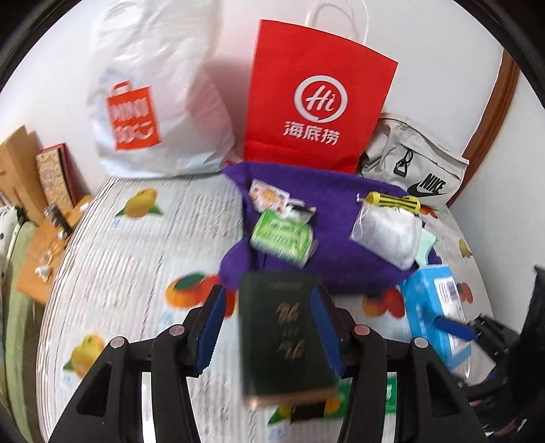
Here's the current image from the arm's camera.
[request] Estimate depth: the purple towel at (333, 244). Answer in inches. Use a full sentence.
[reply] The image puts the purple towel at (333, 244) at a depth of 11.6 inches.
[request] How long would a straight line from the tabletop at (136, 272) to the dark green booklet at (285, 340) be in inches? Use a full sentence.
[reply] Taking depth into account, the tabletop at (136, 272) and the dark green booklet at (285, 340) are 7.6 inches apart.
[request] Which is the more distant of the fruit-print sachet at (268, 197) and the dark green booklet at (285, 340)? Use a full sentence.
[reply] When the fruit-print sachet at (268, 197) and the dark green booklet at (285, 340) are compared by camera distance, the farther is the fruit-print sachet.
[request] For the log: distance between pixel (142, 220) and the white plastic bag at (153, 112) in inches? Use a full sentence.
[reply] The white plastic bag at (153, 112) lies at a distance from pixel (142, 220) of about 6.0 inches.
[request] From this vantage point, how far off is the red paper bag at (317, 98) in inches? Use a full sentence.
[reply] The distance from the camera to the red paper bag at (317, 98) is 10.7 inches.
[request] The grey Nike bag at (415, 167) vs the tabletop at (136, 272), which is nearer the lens? Use a full sentence.
[reply] Comparing the grey Nike bag at (415, 167) and the tabletop at (136, 272), the smaller distance from the camera belongs to the tabletop.
[request] Pixel (219, 244) is less than 6 inches from camera, true? Yes or no?
[reply] No
[request] Less than 26 inches from the camera: is that where pixel (142, 220) is? Yes or no?
[reply] Yes
